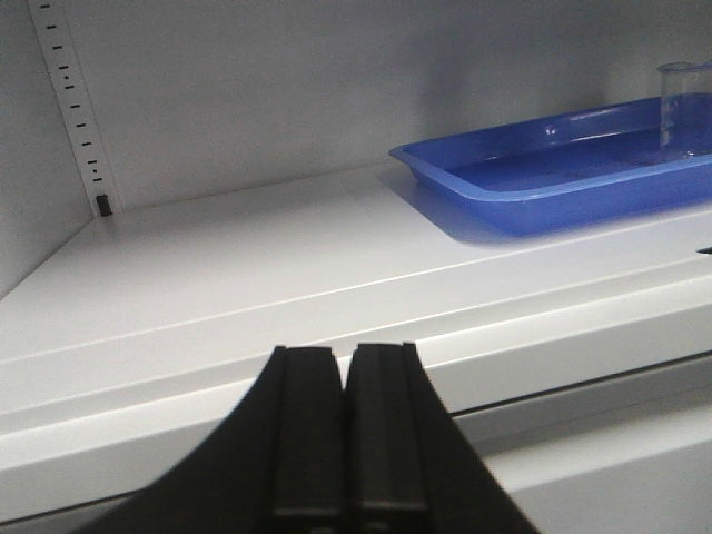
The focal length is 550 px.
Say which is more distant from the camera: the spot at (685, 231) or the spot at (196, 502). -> spot at (685, 231)
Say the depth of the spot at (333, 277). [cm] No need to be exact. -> 33
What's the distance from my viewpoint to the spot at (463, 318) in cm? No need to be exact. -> 26
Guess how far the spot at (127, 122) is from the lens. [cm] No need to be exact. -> 59
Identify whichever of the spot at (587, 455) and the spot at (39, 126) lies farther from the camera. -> spot at (39, 126)
